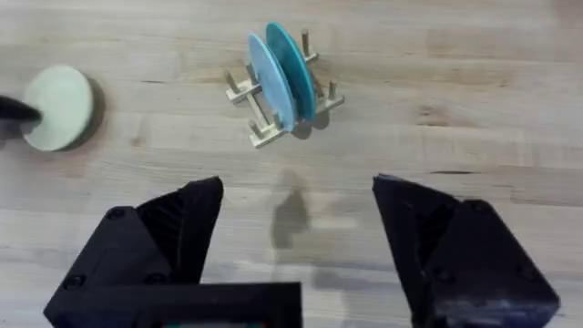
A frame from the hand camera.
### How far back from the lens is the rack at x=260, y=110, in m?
approximately 0.429 meters

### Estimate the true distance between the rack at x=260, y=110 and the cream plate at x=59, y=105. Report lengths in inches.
approximately 10.9 inches

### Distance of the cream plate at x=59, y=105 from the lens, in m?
approximately 0.450 meters

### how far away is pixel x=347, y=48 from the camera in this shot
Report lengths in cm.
approximately 44.1 centimeters

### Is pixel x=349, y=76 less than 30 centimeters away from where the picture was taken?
no

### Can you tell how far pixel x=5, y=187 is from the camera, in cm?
approximately 43.9 centimeters

